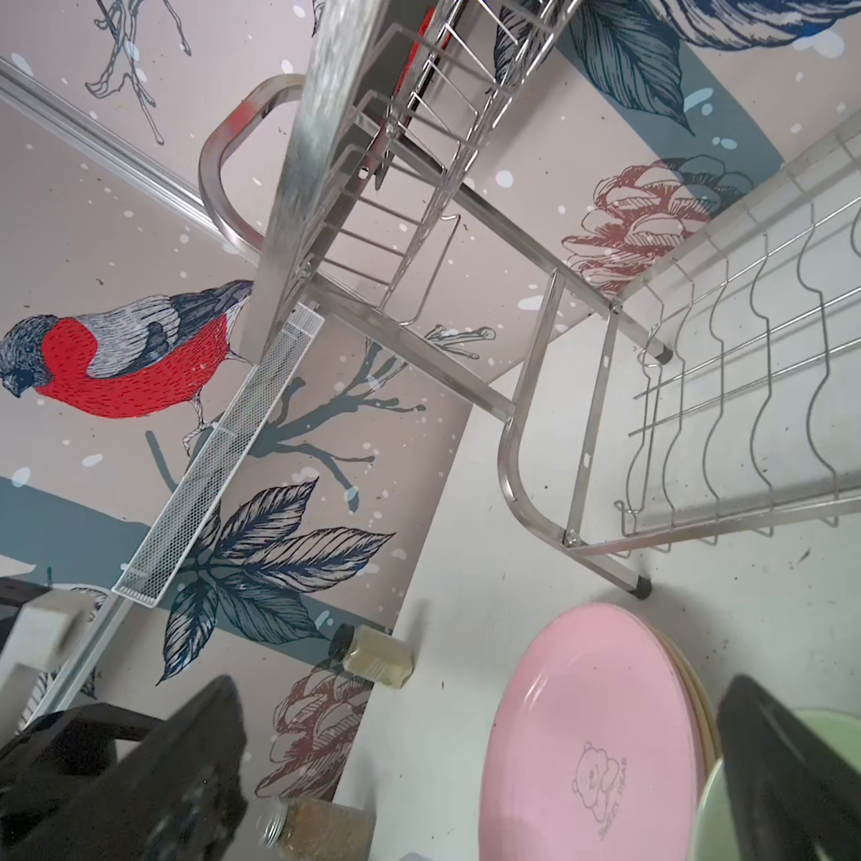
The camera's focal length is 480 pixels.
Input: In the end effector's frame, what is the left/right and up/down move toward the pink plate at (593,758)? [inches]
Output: right: 3.0 inches, then down: 9.6 inches
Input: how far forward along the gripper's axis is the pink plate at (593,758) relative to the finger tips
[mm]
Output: 131 millimeters
